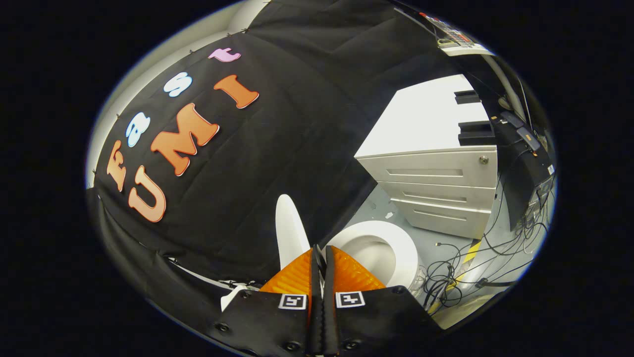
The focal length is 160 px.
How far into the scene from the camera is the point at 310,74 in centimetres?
104.2

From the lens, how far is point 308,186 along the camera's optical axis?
119.8 centimetres

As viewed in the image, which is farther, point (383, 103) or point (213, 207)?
point (383, 103)

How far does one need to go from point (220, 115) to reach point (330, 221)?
1.267 metres

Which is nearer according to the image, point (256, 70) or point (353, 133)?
point (256, 70)

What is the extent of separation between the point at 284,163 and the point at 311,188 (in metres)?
0.300

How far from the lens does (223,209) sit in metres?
0.907

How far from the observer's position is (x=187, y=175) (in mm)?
741

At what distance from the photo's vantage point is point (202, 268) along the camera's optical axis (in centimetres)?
89.8

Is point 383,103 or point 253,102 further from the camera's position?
point 383,103

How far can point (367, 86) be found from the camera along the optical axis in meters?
1.044

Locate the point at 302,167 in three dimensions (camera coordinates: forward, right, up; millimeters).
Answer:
(1149, -143, 142)

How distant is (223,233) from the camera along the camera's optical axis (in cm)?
93.2

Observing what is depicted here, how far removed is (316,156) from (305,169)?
0.451 ft

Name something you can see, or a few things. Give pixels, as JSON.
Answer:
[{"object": "toilet seat", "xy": [403, 248]}, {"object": "white drawer cabinet", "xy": [436, 171]}, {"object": "open bowl", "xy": [377, 255]}, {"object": "pale floor", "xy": [423, 239]}, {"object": "toilet lid", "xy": [290, 230]}]

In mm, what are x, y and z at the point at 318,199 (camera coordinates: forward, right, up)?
(1262, -33, -129)

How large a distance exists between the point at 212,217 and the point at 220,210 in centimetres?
8.2

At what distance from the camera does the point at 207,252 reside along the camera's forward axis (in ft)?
2.887
